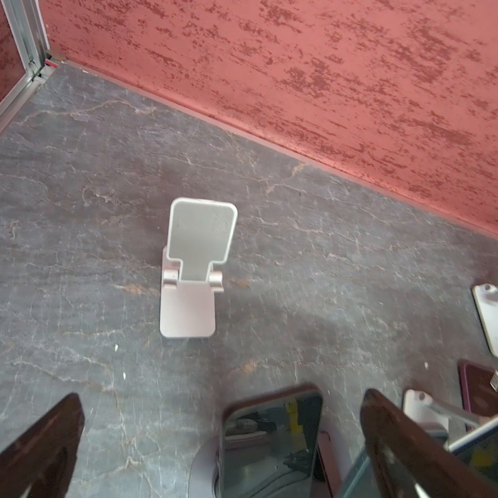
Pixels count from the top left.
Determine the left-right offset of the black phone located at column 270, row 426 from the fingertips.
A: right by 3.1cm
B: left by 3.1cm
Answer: A
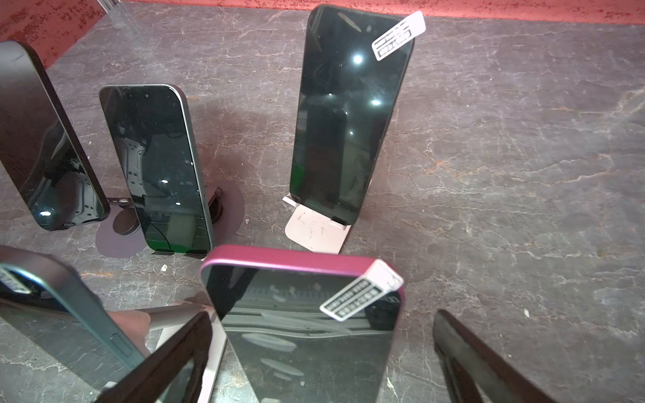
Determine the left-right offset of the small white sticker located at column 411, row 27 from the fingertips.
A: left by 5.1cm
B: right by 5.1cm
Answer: B
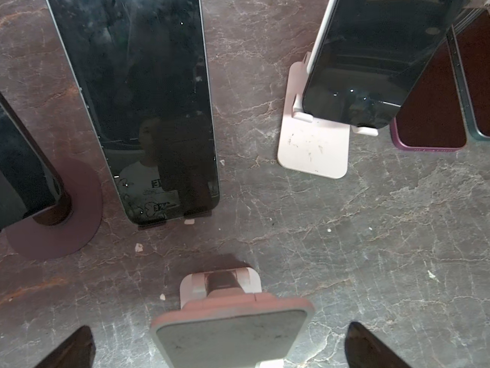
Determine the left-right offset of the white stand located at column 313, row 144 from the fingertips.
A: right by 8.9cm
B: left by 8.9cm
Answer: A
